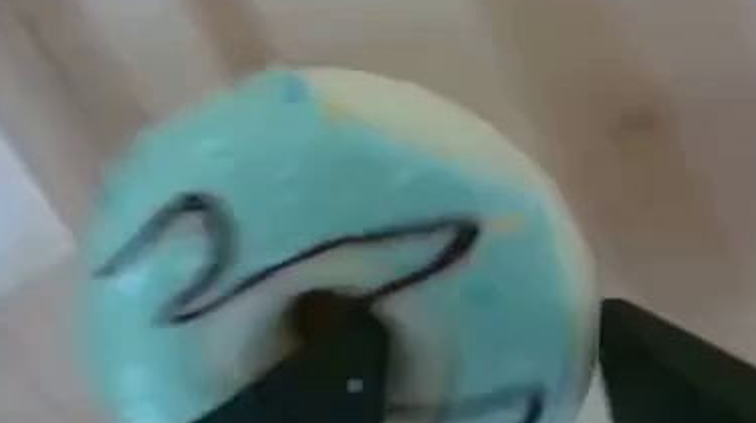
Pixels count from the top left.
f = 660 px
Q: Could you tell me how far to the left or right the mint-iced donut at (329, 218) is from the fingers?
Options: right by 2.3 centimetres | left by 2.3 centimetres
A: left by 2.3 centimetres
